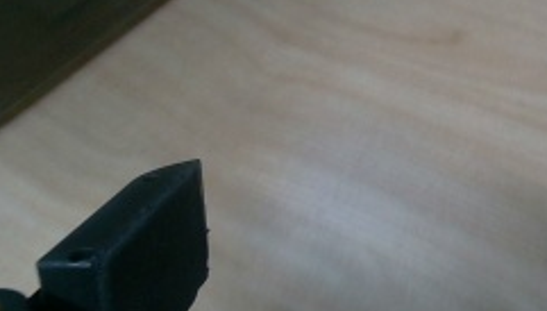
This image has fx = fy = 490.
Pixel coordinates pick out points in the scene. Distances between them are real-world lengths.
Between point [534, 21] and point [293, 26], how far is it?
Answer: roughly 8.5 centimetres
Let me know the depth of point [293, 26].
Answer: roughly 18.0 centimetres
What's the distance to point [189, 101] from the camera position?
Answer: roughly 16.7 centimetres
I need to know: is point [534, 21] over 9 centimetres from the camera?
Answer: yes
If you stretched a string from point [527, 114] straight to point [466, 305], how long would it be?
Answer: roughly 6.4 centimetres
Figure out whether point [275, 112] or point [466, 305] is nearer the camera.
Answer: point [466, 305]
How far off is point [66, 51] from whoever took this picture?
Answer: roughly 19.1 centimetres
